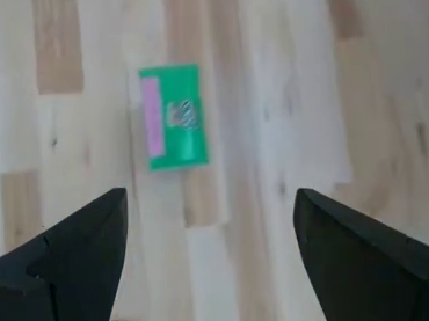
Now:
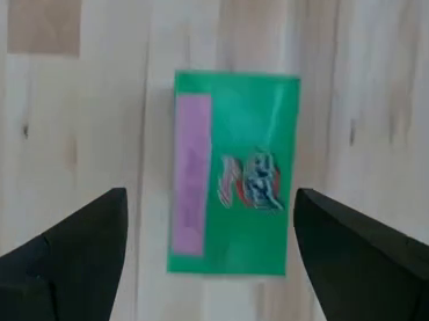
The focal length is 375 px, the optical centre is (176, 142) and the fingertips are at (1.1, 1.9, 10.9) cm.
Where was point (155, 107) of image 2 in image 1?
[136, 115]
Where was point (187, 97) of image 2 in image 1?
[146, 80]
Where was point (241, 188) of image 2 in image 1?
[178, 117]
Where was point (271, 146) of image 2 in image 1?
[191, 95]
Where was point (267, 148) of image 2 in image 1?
[189, 96]
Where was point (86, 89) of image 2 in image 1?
[92, 112]
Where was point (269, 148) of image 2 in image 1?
[190, 96]
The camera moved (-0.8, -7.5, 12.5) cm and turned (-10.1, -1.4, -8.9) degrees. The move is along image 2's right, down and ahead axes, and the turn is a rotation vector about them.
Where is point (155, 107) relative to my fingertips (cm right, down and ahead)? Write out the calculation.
In image 1: (136, 115)
Lens distortion: small
With the camera's turn undone = (136, 115) rotated by (10.1, 1.4, 8.9) degrees = (154, 42)
Disparity in y = 42 - 107 = -65 px
Pixels from centre = 42 - 142 = -100 px
Depth = (focal length * move down - pixels from centre * move ahead) / disparity = (375 * (-7.5) - (-100) * 12.5) / (-65) = (-2812.5 - (-1250)) / (-65) = -1562.5 / (-65) = 24.0 cm
Right of the camera = (x - centre x) * depth / focal length = (155 - 176) * 24.0 / 375 = -1.3 cm
Down from the camera = (y - centre y) * depth / focal length = (107 - 142) * 24.0 / 375 = -2.2 cm
Offset = (right, down, depth) - fingertips = (-1.3, -2.2, 24.0) - (1.1, 1.9, 10.9) = (-2.4, -4.1, 13.1) cm
Between the fingers? no
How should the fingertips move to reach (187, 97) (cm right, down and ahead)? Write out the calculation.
In image 1: (146, 80)
Lens distortion: small
With the camera's turn undone = (146, 80) rotated by (10.1, 1.4, 8.9) degrees = (170, 6)
Disparity in y = 6 - 97 = -91 px
Pixels from centre = 6 - 142 = -136 px
Depth = (focal length * move down - pixels from centre * move ahead) / disparity = (375 * (-7.5) - (-136) * 12.5) / (-91) = (-2812.5 - (-1700)) / (-91) = -1112.5 / (-91) = 12.2 cm
Right of the camera = (x - centre x) * depth / focal length = (187 - 176) * 12.2 / 375 = 0.4 cm
Down from the camera = (y - centre y) * depth / focal length = (97 - 142) * 12.2 / 375 = -1.5 cm
Offset = (right, down, depth) - fingertips = (0.4, -1.5, 12.2) - (1.1, 1.9, 10.9) = (-0.7, -3.4, 1.3) cm
Between the fingers? no
